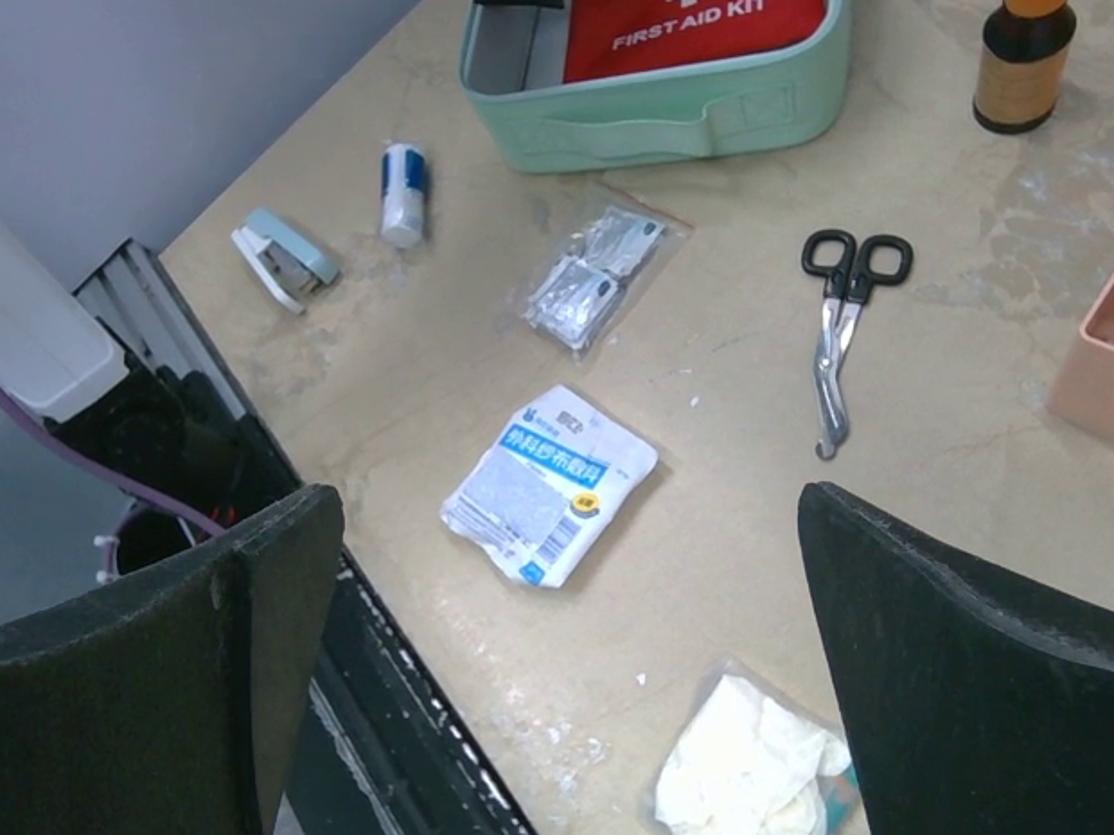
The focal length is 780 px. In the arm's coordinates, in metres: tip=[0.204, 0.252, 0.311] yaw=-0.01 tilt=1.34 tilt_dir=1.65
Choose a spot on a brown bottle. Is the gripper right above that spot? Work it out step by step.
Brown bottle: pixel (1030, 27)
Spot straight below the gripper: (776, 668)
Offset right in the image: about 0.175 m
Offset up in the image: about 0.309 m
Image right, in the arm's axes = (cos(yaw), sin(yaw)) = (cos(-0.01), sin(-0.01)) = (1.000, -0.010)
Image up, in the arm's axes = (-sin(yaw), cos(yaw)) = (0.010, 1.000)
Move = offset right * image right + offset up * image up = 0.175 * (1.000, -0.010) + 0.309 * (0.010, 1.000) = (0.178, 0.307) m
New position = tip + move = (0.204, 0.252) + (0.178, 0.307) = (0.382, 0.559) m
Length of the move = sqrt(0.178^2 + 0.307^2) = 0.355 m
Lined up (within 0.02 m)? 0.355 >= 0.02, so no
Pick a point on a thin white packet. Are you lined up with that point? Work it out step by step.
Thin white packet: pixel (543, 492)
Spot straight below the gripper: (776, 668)
Offset right in the image: about -0.126 m
Offset up in the image: about 0.104 m
Image right, in the arm's axes = (cos(yaw), sin(yaw)) = (cos(-0.01), sin(-0.01)) = (1.000, -0.010)
Image up, in the arm's axes = (-sin(yaw), cos(yaw)) = (0.010, 1.000)
Move = offset right * image right + offset up * image up = -0.126 * (1.000, -0.010) + 0.104 * (0.010, 1.000) = (-0.125, 0.105) m
New position = tip + move = (0.204, 0.252) + (-0.125, 0.105) = (0.079, 0.357) m
Length of the move = sqrt((-0.125)^2 + 0.105^2) = 0.163 m
Lined up (within 0.02 m)? 0.163 >= 0.02, so no
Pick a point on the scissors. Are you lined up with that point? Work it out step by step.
Scissors: pixel (850, 277)
Spot straight below the gripper: (776, 668)
Offset right in the image: about 0.068 m
Offset up in the image: about 0.222 m
Image right, in the arm's axes = (cos(yaw), sin(yaw)) = (cos(-0.01), sin(-0.01)) = (1.000, -0.010)
Image up, in the arm's axes = (-sin(yaw), cos(yaw)) = (0.010, 1.000)
Move = offset right * image right + offset up * image up = 0.068 * (1.000, -0.010) + 0.222 * (0.010, 1.000) = (0.070, 0.221) m
New position = tip + move = (0.204, 0.252) + (0.070, 0.221) = (0.274, 0.473) m
Length of the move = sqrt(0.070^2 + 0.221^2) = 0.232 m
Lined up (within 0.02 m)? 0.232 >= 0.02, so no
